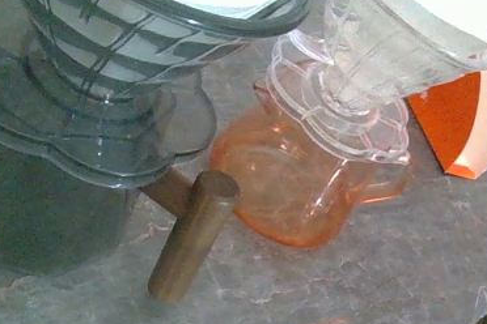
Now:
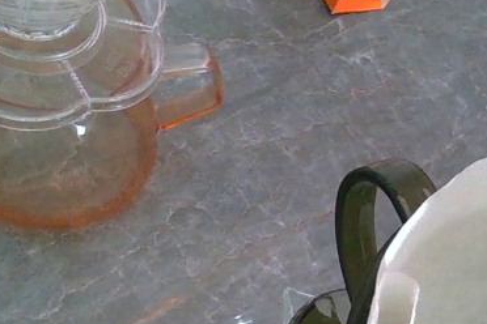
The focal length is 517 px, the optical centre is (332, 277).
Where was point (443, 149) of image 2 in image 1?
out of view
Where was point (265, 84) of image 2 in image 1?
[402, 202]
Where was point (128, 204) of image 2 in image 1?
[317, 248]
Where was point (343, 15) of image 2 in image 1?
[451, 175]
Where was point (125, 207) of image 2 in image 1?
[315, 249]
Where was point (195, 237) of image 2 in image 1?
[356, 284]
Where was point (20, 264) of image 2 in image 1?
[249, 263]
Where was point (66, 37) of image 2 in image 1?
[361, 117]
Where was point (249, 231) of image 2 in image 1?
[390, 292]
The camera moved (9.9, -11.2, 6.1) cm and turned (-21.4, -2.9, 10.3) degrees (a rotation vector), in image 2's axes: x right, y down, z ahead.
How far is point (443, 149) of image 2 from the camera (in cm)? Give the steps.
Match in image 1: out of view, so can't triangulate
Estimated depth ~ 38.7 cm
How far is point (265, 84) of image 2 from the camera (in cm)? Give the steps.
Match in image 1: (402, 202)
Lens distortion: small
Without the rotation = (402, 202) rotated by (21.4, 2.9, -10.3) degrees = (405, -35)
Disparity in x = 405 - 265 = 140 px
Pixels from centre = 405 - 332 = 73 px
Depth = (focal length * move right - pixels from centre * move ahead) / disparity = (517 * 9.9 - 73 * 6.1) / 140 = (5118.3 - 445.3) / 140 = 4673 / 140 = 33.4 cm
